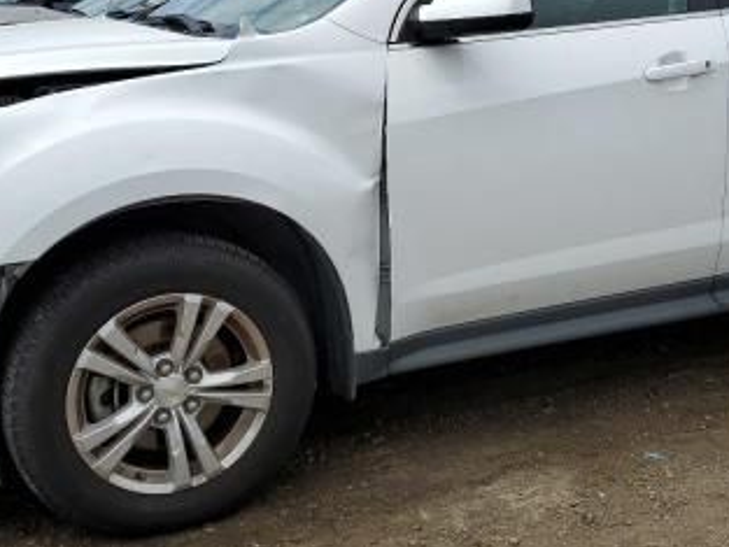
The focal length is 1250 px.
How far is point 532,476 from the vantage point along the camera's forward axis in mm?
3756

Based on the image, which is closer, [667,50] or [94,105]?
[94,105]

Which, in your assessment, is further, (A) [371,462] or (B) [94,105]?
(A) [371,462]

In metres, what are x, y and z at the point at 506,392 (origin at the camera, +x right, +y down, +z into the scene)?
(0.50, 0.42, 4.43)

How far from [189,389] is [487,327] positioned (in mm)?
923

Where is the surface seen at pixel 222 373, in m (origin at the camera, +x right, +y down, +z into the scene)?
(-0.38, 0.26, 3.38)

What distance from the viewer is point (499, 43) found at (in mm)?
3593

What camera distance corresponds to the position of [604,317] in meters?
3.92

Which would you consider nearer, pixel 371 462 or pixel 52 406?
pixel 52 406

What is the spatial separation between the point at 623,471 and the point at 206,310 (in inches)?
53.6

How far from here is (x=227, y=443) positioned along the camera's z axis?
11.4 feet

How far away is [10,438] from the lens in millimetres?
3242

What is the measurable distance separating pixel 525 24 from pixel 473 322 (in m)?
0.89

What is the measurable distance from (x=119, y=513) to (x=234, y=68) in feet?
3.96

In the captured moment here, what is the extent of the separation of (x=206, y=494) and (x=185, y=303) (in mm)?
544

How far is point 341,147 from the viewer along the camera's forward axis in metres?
3.44

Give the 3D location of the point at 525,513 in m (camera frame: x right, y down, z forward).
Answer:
(0.45, 0.67, 3.52)

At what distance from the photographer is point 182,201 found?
3262mm

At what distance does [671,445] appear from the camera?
3.93 meters

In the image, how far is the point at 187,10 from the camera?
159 inches

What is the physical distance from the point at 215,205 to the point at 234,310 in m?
0.28
